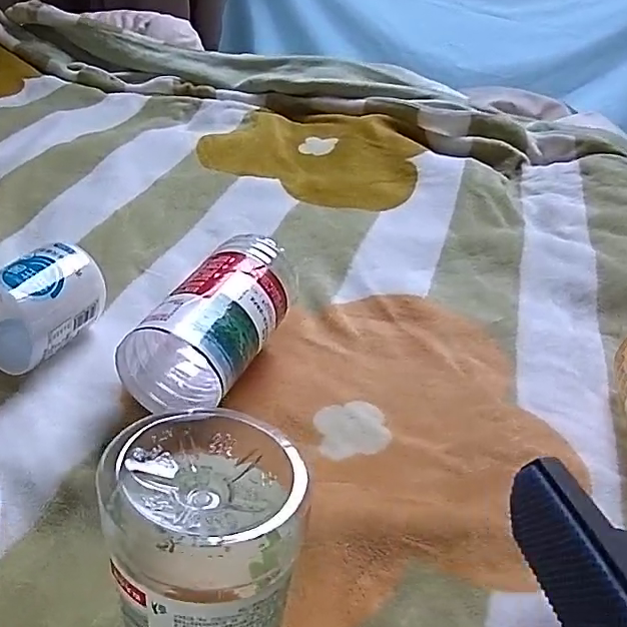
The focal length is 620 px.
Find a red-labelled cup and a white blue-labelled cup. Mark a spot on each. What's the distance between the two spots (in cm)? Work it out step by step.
Red-labelled cup: at (209, 324), depth ≈ 31.6 cm
White blue-labelled cup: at (36, 305), depth ≈ 33.4 cm
Gap in the image plane ≈ 10.0 cm
Depth gap = 33.4 - 31.6 = 1.8 cm
Total distance = √(gap in the image plane² + depth gap²) = √(10.0² + 1.8²) = 10.2 cm
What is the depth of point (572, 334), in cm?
40.1
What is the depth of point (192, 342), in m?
0.303
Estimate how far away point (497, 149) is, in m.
0.644
